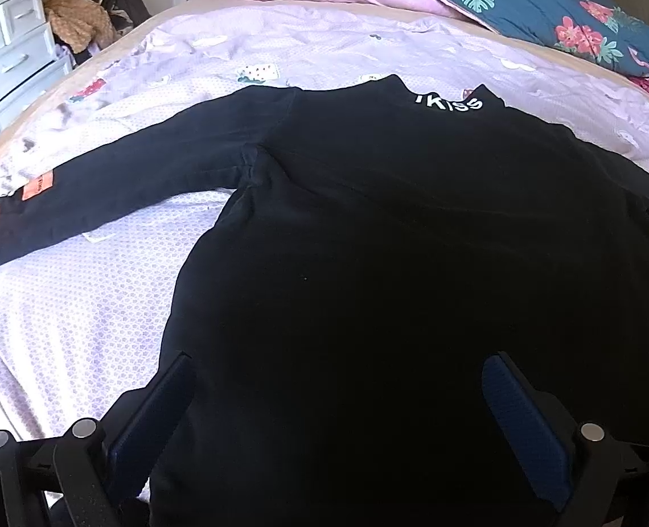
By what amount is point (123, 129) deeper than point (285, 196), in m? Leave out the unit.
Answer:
0.09
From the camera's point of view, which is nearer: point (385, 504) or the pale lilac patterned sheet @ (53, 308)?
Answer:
point (385, 504)
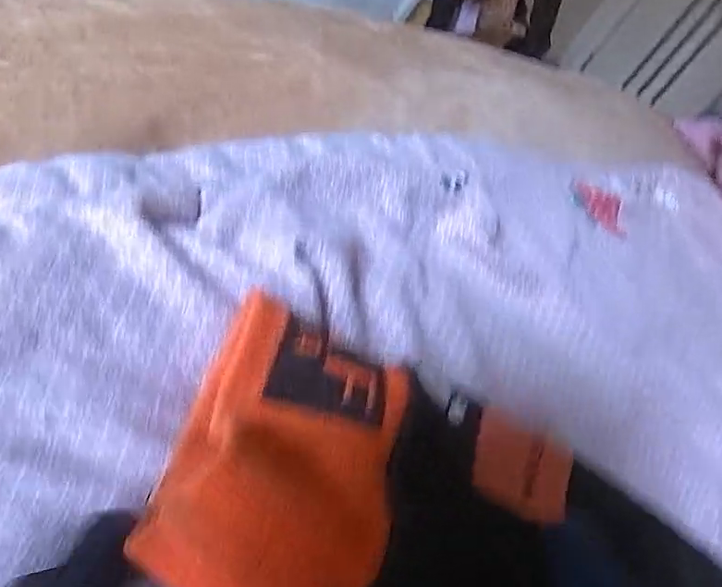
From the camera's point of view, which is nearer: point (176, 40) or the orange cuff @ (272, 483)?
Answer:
orange cuff @ (272, 483)
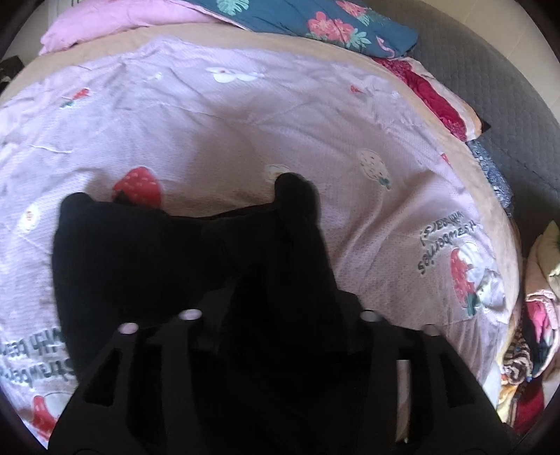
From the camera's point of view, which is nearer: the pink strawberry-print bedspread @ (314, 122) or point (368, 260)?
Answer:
point (368, 260)
